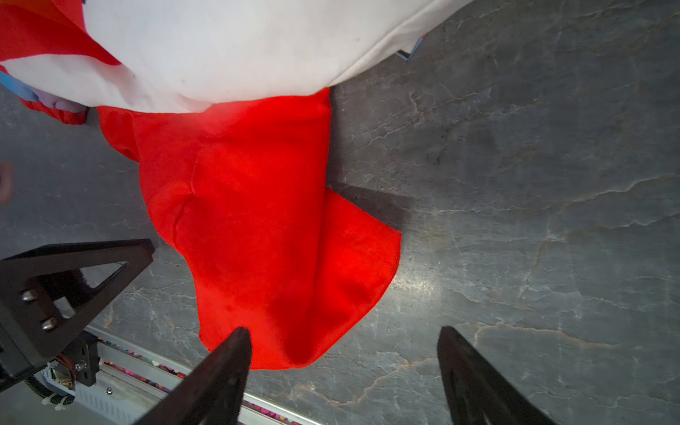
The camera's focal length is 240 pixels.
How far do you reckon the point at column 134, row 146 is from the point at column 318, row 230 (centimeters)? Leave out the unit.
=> 18.7
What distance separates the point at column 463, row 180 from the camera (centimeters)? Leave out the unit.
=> 16.6
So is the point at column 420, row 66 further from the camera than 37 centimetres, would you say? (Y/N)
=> N.
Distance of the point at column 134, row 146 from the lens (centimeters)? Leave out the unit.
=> 21.2
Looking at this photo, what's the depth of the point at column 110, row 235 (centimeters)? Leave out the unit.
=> 28.2
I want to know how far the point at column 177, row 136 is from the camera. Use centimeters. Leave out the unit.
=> 18.7
